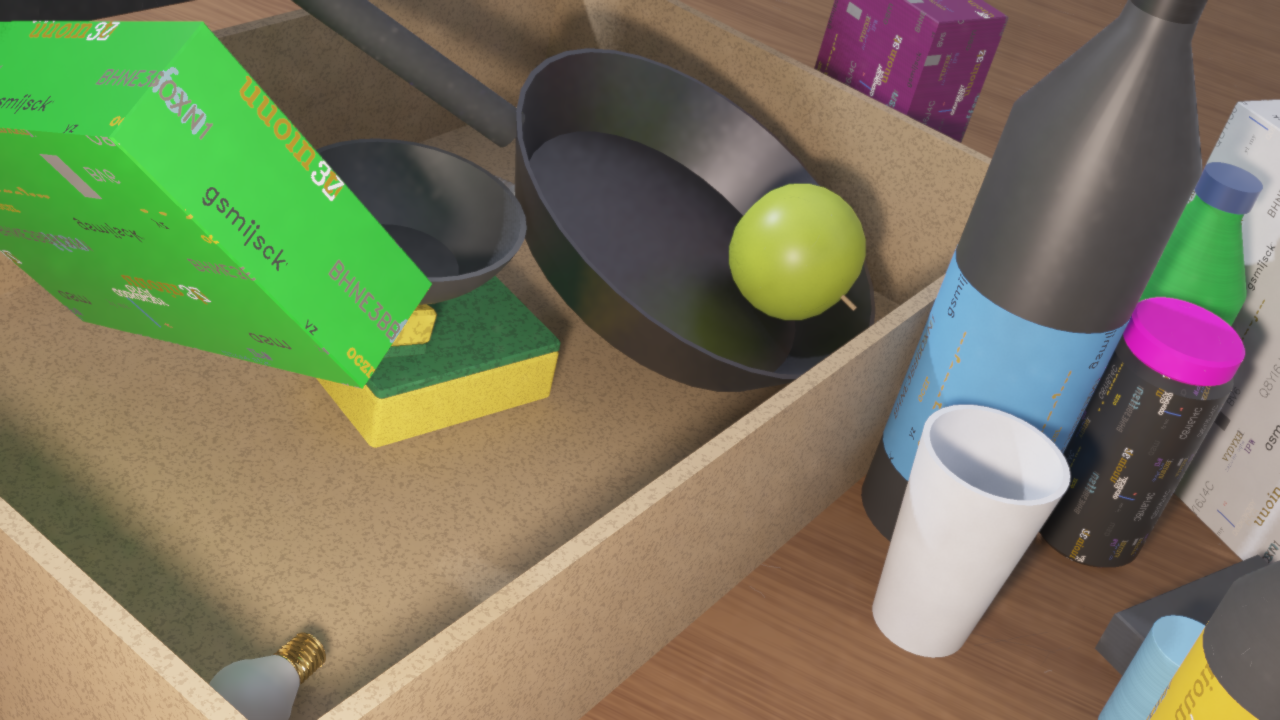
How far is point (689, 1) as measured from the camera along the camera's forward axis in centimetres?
129.1

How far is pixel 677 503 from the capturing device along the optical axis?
0.581 metres

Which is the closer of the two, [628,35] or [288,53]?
[288,53]

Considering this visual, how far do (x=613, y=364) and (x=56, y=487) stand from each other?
307mm

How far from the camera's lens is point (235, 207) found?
511 mm

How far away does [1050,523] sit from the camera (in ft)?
2.527

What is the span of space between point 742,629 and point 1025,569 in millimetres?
174

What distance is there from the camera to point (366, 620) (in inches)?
25.08

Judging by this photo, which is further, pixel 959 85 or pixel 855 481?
pixel 959 85

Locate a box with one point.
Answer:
[188,202]

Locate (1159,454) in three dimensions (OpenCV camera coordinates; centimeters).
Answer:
(25.9, 4.7, 72.0)

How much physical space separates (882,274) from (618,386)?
8.93 inches

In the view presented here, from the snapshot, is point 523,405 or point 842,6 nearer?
point 523,405

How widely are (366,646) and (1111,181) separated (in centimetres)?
37.7

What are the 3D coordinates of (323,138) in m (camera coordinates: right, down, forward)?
(-0.198, -0.139, 0.904)

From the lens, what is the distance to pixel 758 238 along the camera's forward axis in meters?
0.798

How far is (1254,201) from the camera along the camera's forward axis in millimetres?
732

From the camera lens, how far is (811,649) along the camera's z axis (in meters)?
0.683

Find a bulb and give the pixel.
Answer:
[270,679]
